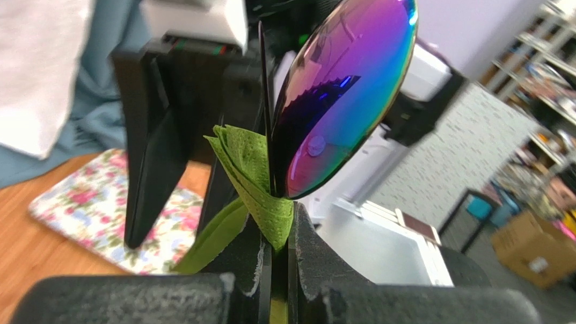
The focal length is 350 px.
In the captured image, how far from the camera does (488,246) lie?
2.99 meters

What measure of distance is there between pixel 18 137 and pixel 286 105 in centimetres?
63.3

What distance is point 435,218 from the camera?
2708 millimetres

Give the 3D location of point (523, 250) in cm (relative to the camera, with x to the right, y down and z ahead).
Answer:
(188.9, 70.7, 278.6)

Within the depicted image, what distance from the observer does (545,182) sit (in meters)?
3.73

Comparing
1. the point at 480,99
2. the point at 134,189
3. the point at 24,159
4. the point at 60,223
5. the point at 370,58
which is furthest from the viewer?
the point at 480,99

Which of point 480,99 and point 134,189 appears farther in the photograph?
point 480,99

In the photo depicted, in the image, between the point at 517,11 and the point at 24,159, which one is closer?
the point at 24,159

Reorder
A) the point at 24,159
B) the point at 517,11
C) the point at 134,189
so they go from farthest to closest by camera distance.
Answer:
1. the point at 517,11
2. the point at 24,159
3. the point at 134,189

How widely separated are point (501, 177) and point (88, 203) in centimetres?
398.4

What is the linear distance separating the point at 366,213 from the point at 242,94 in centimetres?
85.4

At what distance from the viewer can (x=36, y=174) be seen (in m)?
0.56

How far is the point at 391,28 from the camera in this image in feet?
0.26

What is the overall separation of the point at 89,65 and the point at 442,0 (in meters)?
0.68

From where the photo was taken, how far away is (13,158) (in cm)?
54.8

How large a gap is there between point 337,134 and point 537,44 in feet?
17.05

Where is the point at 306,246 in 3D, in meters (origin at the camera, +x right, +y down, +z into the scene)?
(0.005, 0.023, 0.094)

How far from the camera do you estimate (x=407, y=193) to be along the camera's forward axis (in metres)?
2.61

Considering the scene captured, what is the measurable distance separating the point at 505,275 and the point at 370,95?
3.32 m

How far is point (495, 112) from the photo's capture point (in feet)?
7.65

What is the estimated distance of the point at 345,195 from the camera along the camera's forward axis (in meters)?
0.97

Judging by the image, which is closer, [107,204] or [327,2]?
[327,2]

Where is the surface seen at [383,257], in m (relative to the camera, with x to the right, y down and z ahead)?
(0.241, 0.240, 0.879)
